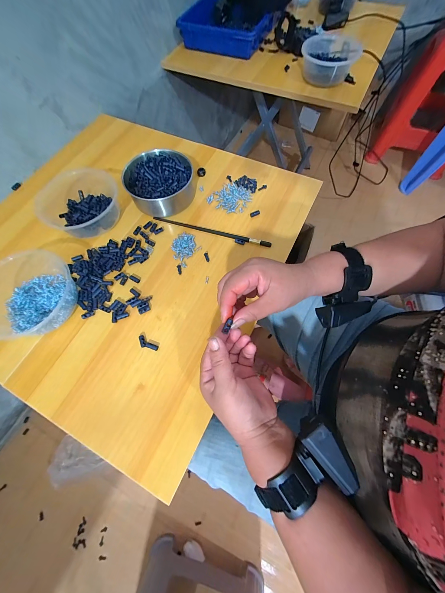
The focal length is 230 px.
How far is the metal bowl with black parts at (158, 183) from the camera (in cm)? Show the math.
Endpoints: (122, 182), (196, 182)
Actual span ~ 14.4 cm
Span in pixels = 196 - 122 = 74 px
Distance = focal length * actual span / span in pixels = 230 * 14.4 / 74 = 44.8 cm
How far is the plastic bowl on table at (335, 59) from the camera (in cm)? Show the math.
Endpoints: (301, 53), (362, 53)
Actual span ~ 15.4 cm
Span in pixels = 362 - 301 = 61 px
Distance = focal length * actual span / span in pixels = 230 * 15.4 / 61 = 58.1 cm
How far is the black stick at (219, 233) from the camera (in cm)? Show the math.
Endpoints: (153, 219), (271, 245)
Actual span ~ 22.4 cm
Span in pixels = sqrt((271 - 153)**2 + (245 - 219)**2) = 121 px
Distance = focal length * actual span / span in pixels = 230 * 22.4 / 121 = 42.6 cm
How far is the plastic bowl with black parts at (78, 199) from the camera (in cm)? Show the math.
Endpoints: (34, 203), (119, 203)
Actual span ~ 15.7 cm
Span in pixels = 119 - 34 = 85 px
Distance = focal length * actual span / span in pixels = 230 * 15.7 / 85 = 42.5 cm
